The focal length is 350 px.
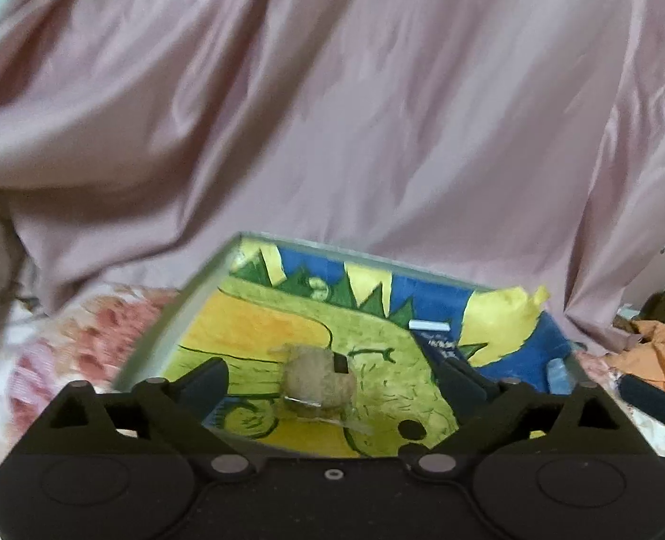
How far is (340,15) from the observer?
1.179 feet

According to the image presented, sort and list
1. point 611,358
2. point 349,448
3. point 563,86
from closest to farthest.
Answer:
1. point 349,448
2. point 563,86
3. point 611,358

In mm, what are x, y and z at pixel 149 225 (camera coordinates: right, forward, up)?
(-199, 349, 49)

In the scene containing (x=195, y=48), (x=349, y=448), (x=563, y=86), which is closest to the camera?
(x=349, y=448)

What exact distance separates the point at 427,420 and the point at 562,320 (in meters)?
0.43

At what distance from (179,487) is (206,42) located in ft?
1.13

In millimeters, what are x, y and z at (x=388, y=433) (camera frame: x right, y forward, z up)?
(37, 213, -108)

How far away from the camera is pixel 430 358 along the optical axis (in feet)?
0.95

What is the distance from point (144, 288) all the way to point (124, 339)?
7.3 centimetres

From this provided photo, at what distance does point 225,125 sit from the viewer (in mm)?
316

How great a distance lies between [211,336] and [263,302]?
0.229 feet

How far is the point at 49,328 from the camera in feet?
0.73

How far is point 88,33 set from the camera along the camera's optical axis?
247 mm

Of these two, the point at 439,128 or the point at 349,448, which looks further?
the point at 439,128

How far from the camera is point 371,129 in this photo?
0.41 metres

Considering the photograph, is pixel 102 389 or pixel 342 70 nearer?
pixel 102 389

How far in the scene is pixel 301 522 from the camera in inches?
1.75

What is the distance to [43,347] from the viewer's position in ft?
0.68

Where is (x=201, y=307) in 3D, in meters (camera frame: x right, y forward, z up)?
(-0.113, 0.290, -0.032)

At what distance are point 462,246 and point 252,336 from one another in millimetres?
336

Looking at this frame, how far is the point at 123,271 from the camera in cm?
31.6

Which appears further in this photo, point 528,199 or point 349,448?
point 528,199

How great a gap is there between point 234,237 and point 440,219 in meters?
0.26
